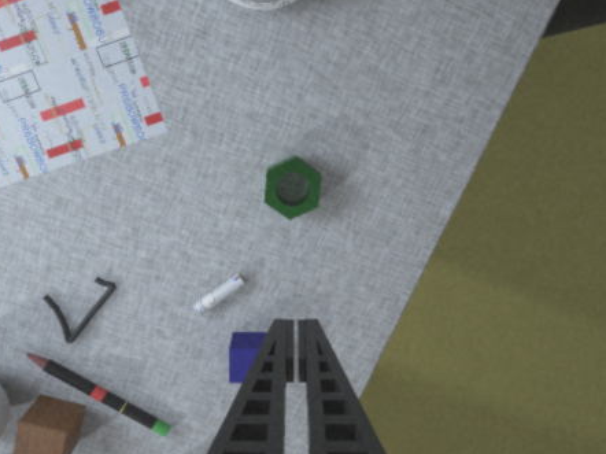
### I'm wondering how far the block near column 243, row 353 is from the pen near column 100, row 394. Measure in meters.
The straight-line distance between the pen near column 100, row 394 and the block near column 243, row 353 is 0.128 m.

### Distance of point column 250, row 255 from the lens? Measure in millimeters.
Looking through the camera, point column 250, row 255 is about 383 mm away.

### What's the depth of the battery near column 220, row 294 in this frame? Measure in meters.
The battery near column 220, row 294 has a depth from the camera of 0.379 m.

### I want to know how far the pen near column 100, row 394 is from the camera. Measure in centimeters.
The range from the camera to the pen near column 100, row 394 is 39.6 cm.

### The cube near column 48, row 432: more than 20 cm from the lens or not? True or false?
true

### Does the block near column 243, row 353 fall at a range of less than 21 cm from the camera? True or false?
false

